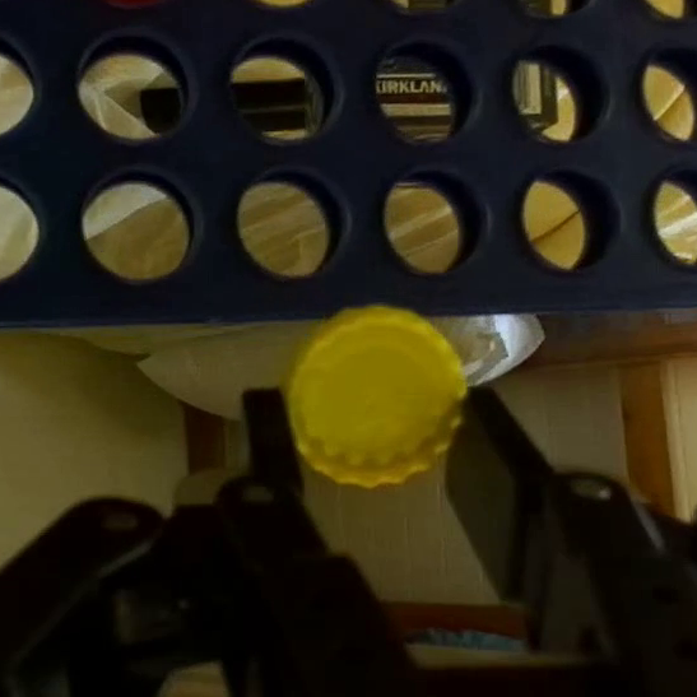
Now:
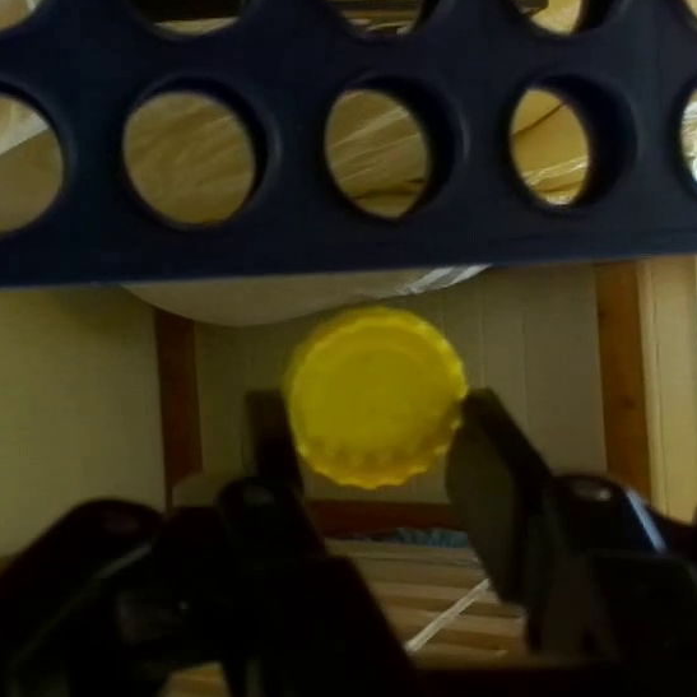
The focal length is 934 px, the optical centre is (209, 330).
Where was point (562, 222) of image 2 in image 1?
[565, 279]
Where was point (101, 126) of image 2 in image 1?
[221, 205]
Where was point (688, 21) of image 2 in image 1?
[657, 132]
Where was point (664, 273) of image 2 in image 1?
[687, 376]
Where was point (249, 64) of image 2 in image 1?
[327, 161]
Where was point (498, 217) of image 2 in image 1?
[516, 275]
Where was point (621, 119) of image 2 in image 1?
[607, 203]
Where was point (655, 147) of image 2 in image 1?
[634, 224]
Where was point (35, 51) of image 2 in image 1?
[174, 151]
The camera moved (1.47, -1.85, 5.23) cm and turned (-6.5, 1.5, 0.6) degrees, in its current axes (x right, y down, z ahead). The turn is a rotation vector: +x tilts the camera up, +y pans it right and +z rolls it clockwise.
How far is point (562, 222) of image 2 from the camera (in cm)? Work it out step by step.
Match in image 1: (565, 279)
Lens distortion: small
Corrected for the turn = (565, 279) rotated by (6.5, -1.5, -0.6) degrees = (541, 169)
Shift in y = 169 - 222 = -53 px
Pixels from centre = 169 - 330 = -161 px
Depth = (focal length * move down - pixels from centre * move ahead) / shift = (934 * (-1.85) - (-161) * 5.23) / (-53) = (-1727.9 - (-842.03)) / (-53) = -885.87 / (-53) = 16.7 cm
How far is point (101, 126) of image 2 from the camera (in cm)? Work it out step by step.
Match in image 1: (221, 205)
Lens distortion: small
Corrected for the turn = (221, 205) rotated by (6.5, -1.5, -0.6) degrees = (195, 95)
Shift in x = 195 - 101 = 94 px
Pixels from centre = 195 - 209 = -14 px
Depth = (focal length * move right - pixels from centre * move ahead) / shift = (934 * 1.47 - (-14) * 5.23) / 94 = (1372.98 - (-73.22)) / 94 = 1446.2 / 94 = 15.4 cm
